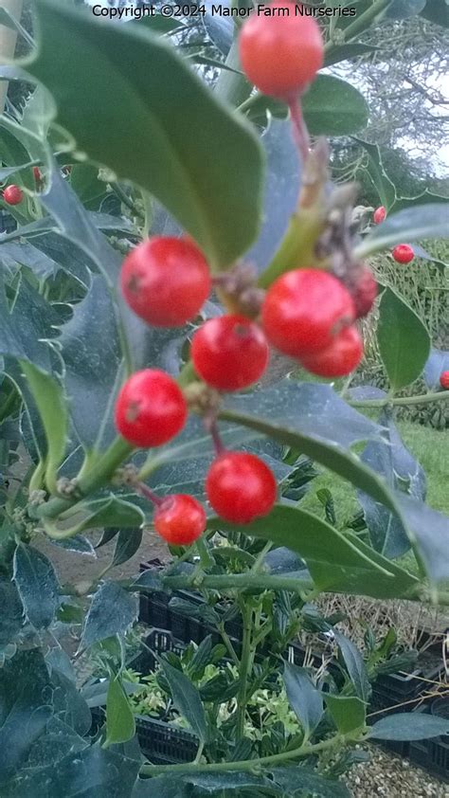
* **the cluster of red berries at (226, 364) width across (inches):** 1
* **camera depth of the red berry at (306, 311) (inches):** 4
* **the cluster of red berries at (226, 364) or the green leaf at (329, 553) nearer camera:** cluster of red berries
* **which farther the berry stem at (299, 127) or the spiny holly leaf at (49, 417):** spiny holly leaf
